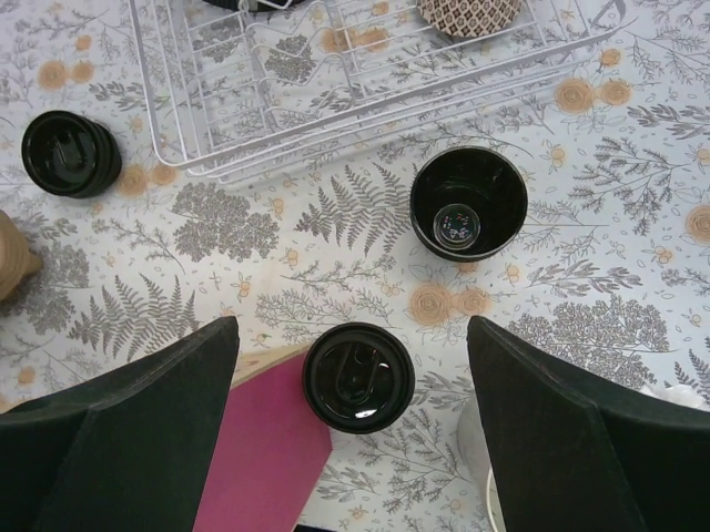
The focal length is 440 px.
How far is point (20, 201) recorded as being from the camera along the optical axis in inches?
20.34

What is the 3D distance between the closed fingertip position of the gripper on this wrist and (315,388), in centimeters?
20.3

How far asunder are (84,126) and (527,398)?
1.696 ft

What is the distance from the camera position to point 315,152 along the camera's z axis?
0.48m

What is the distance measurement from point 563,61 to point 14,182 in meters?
0.65

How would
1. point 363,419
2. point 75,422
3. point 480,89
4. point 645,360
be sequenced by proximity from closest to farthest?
point 75,422 → point 363,419 → point 645,360 → point 480,89

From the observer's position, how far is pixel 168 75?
1.668 feet

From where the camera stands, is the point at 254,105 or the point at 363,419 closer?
the point at 363,419

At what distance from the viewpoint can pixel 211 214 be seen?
484 millimetres

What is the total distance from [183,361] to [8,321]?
0.54 metres

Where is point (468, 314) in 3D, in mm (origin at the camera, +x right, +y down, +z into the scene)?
(114, 44, 438)

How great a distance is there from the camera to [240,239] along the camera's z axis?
1.564ft

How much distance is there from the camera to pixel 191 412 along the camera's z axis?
10.8 cm

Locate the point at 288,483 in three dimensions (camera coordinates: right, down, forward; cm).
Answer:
(-4.6, 14.8, 30.2)

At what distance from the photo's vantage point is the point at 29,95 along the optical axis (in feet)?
1.75

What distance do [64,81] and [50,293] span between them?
261 millimetres

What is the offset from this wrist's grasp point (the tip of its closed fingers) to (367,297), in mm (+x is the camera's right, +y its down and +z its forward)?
(14, 8, 303)

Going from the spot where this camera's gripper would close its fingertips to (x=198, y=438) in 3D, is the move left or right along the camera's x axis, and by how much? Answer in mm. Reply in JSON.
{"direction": "left", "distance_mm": 39}

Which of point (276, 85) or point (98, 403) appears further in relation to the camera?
point (276, 85)

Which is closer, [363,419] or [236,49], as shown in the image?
[363,419]

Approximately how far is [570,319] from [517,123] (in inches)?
8.23

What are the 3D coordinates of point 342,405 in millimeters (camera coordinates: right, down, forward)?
(-10, 103, 334)

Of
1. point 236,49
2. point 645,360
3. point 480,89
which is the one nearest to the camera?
point 645,360

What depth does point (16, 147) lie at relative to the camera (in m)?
0.53

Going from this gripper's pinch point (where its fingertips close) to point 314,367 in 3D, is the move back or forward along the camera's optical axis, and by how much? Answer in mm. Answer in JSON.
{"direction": "forward", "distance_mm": 192}

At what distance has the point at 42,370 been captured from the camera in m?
0.49

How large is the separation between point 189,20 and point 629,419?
1.992 ft
